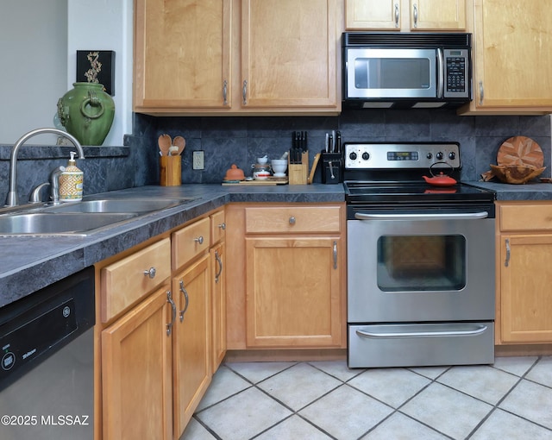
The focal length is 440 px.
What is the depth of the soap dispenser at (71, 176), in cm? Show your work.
Edges: (71, 151), (70, 201)
True size across the view ≈ 18.2 cm
Size in pixels = √((71 − 70)² + (201 − 151)²) = 50 px
Distance from the camera = focal length × true size ÷ size in pixels = 440 × 18.2 ÷ 50 = 160.2 cm
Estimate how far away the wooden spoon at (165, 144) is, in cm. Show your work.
Edges: (164, 133), (164, 155)
True size across the view ≈ 13.2 cm
Size in pixels = 155 − 133 = 22 px
Distance from the camera = focal length × true size ÷ size in pixels = 440 × 13.2 ÷ 22 = 264.0 cm
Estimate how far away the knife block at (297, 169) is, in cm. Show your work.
Edges: (292, 150), (292, 185)
True size across the view ≈ 19.7 cm
Size in pixels = 185 − 150 = 35 px
Distance from the camera = focal length × true size ÷ size in pixels = 440 × 19.7 ÷ 35 = 247.7 cm
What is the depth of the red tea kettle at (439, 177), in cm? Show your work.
Edges: (424, 180), (456, 180)
True size across the view ≈ 16.8 cm
Size in pixels = 456 − 424 = 32 px
Distance from the camera = focal length × true size ÷ size in pixels = 440 × 16.8 ÷ 32 = 231.0 cm
